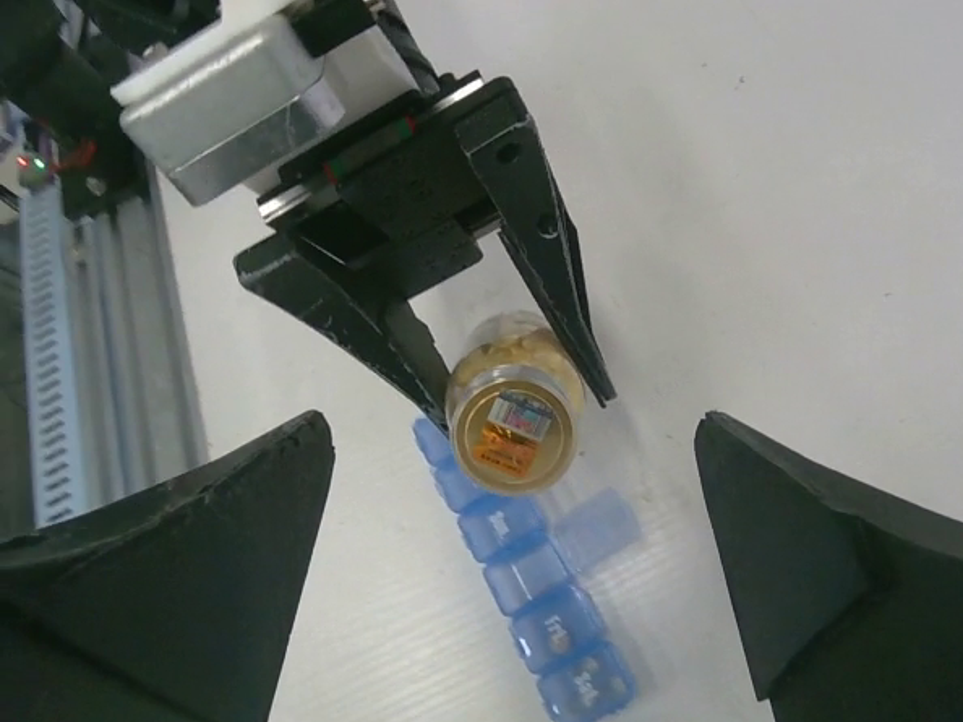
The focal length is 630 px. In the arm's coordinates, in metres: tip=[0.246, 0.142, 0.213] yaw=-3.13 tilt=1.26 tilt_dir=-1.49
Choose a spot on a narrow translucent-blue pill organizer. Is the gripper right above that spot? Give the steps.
Narrow translucent-blue pill organizer: pixel (522, 581)
Where the gripper would land: (547, 466)
Gap right in the picture ~ -0.033 m
Gap up in the picture ~ -0.030 m
Picture right, in the arm's axes = (cos(yaw), sin(yaw)) = (cos(-3.13), sin(-3.13)) = (-1.000, -0.012)
Picture up, in the arm's axes = (-sin(yaw), cos(yaw)) = (0.012, -1.000)
Move = gap right * picture right + gap up * picture up = -0.033 * (-1.000, -0.012) + (-0.030) * (0.012, -1.000) = (0.033, 0.030) m
New position = tip + move = (0.246, 0.142) + (0.033, 0.030) = (0.279, 0.172) m
Length of the move = sqrt(0.033**2 + 0.030**2) = 0.045 m
Lined up (within 0.02 m)? 0.045 >= 0.02, so no
